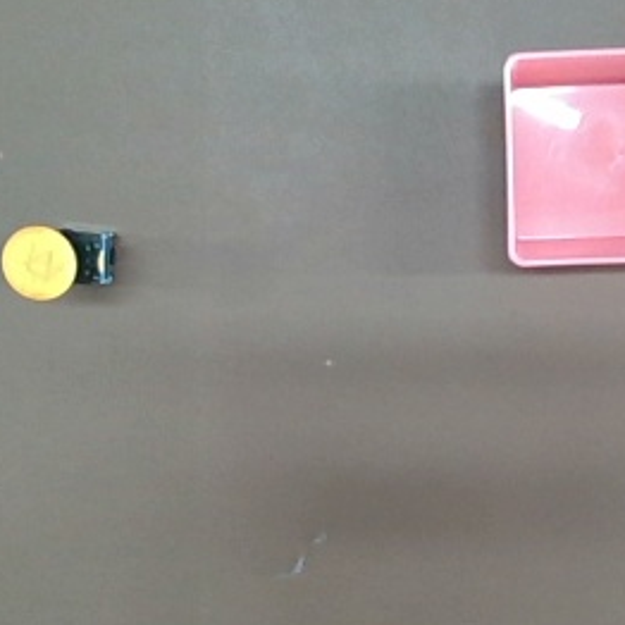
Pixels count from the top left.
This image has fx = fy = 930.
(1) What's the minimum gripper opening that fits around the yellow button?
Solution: approx. 3.9 cm
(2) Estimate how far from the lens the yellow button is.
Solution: approx. 47.9 cm
